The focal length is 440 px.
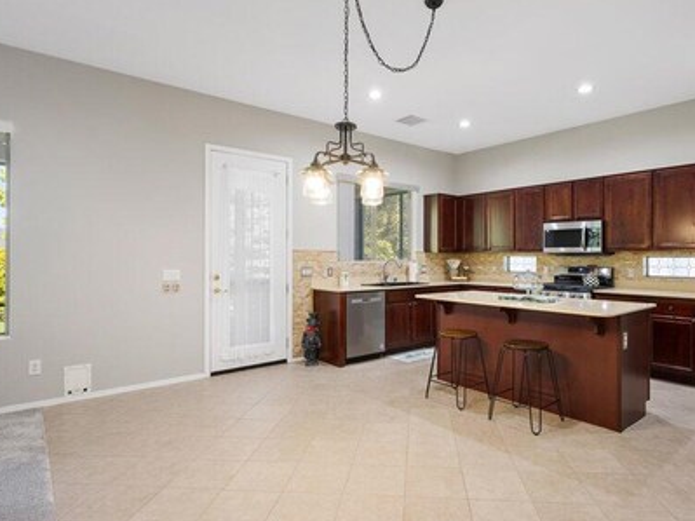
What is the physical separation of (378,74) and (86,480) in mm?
3803

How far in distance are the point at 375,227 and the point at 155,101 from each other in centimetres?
363

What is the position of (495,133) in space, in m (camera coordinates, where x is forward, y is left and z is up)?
(6.01, -2.12, 1.81)

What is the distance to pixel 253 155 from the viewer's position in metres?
5.15

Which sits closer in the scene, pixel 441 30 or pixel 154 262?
pixel 441 30

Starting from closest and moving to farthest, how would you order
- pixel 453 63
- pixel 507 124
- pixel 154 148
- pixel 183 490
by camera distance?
pixel 183 490 → pixel 453 63 → pixel 154 148 → pixel 507 124

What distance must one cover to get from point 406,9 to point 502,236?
4076 mm

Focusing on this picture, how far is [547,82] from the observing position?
4.21m

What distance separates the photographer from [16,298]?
12.8 ft

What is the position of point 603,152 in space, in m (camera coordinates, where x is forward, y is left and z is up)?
(5.27, -3.28, 1.38)

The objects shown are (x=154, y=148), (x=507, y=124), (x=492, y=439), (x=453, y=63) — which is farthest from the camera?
(x=507, y=124)

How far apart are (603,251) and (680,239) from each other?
0.83 meters

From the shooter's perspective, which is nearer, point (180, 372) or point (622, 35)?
point (622, 35)

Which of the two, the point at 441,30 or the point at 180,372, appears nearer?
the point at 441,30

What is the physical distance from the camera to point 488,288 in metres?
6.12

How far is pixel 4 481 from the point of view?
2.76 meters

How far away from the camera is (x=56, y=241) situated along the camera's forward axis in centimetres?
408

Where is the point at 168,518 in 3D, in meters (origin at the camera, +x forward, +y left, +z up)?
(2.31, 0.87, -1.27)

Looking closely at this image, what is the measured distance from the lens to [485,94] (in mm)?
4592

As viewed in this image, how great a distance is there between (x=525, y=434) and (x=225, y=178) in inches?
153

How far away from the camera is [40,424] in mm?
3646

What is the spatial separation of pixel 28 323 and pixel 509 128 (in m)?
5.65

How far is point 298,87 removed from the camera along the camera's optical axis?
4571 mm
